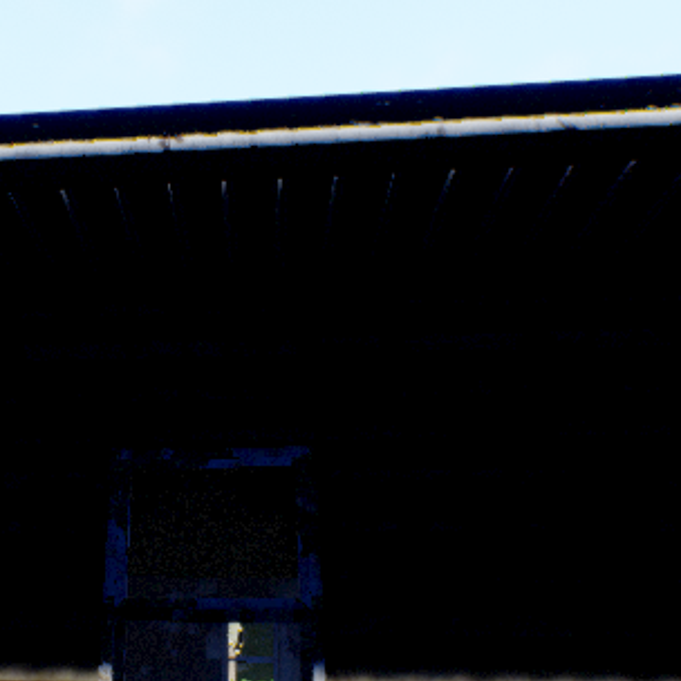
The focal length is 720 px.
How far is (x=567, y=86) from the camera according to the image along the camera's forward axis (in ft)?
9.54

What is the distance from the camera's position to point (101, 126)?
2.74 m

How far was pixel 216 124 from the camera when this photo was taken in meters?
2.80

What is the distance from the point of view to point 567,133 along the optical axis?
117 inches

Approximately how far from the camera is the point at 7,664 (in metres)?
2.95

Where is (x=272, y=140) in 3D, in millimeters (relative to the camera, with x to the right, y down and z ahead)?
(-292, -738, 2833)

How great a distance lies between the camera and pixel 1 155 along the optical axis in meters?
2.71

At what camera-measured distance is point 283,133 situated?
9.36 feet

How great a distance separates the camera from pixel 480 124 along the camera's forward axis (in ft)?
9.62

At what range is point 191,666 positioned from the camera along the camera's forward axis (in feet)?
39.1
